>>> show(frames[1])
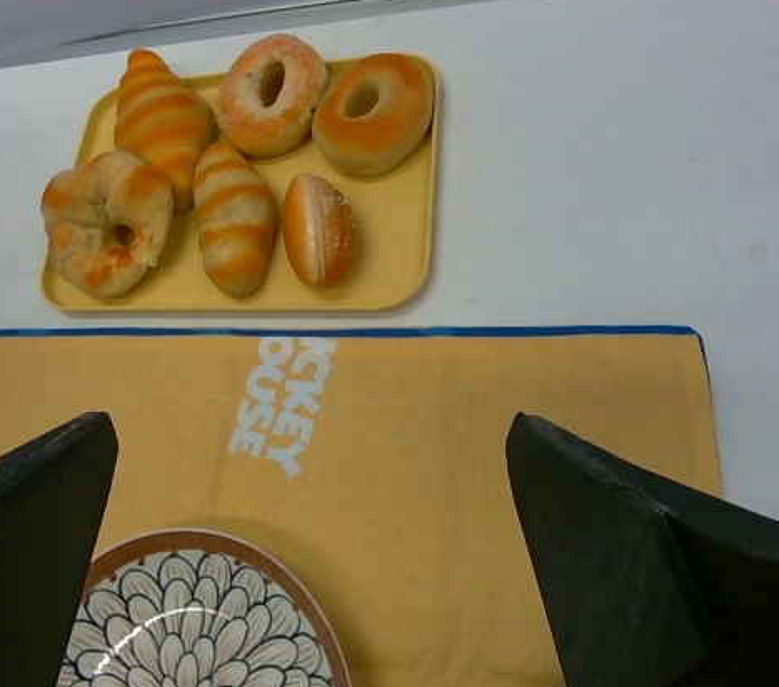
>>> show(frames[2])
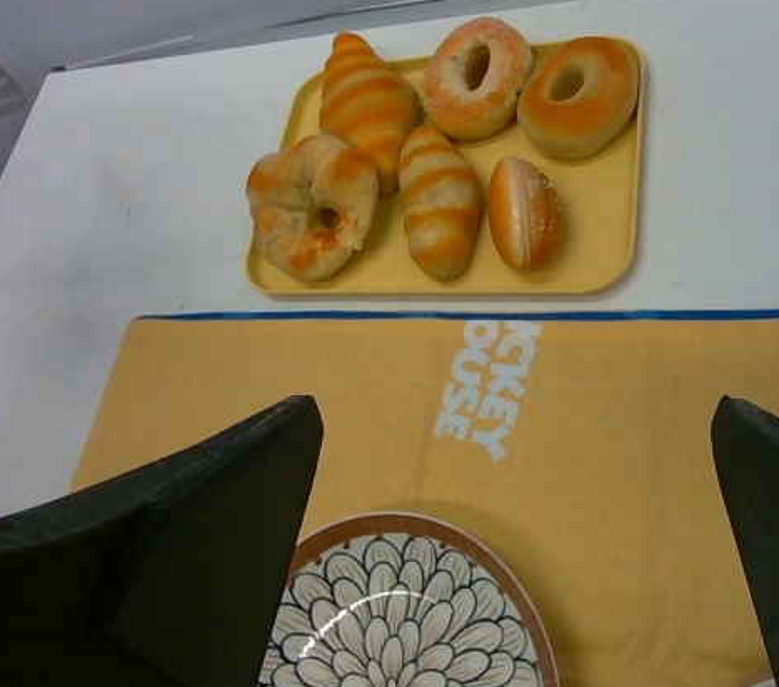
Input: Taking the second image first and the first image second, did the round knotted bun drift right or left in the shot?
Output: left
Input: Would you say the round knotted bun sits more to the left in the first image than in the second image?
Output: yes
